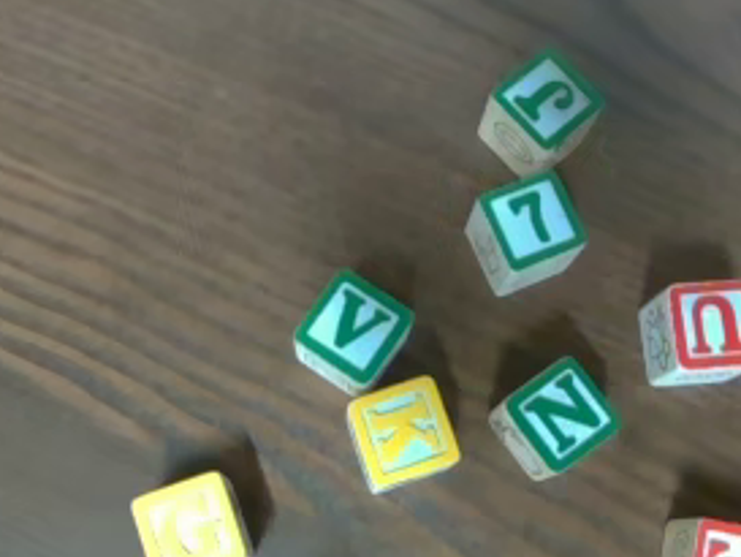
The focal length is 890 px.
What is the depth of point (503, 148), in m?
0.328
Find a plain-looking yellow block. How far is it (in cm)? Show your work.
Location: (183, 514)
Opposite edges: (142, 545), (238, 513)
Apparent span = sqrt((238 - 142)**2 + (545 - 513)**2) = 101 px
Real span ~ 3.2 cm
Depth = focal length * real span / apparent span = 890 * 3.2 / 101 = 28.2 cm
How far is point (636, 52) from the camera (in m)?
0.347
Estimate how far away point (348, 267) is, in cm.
32.9
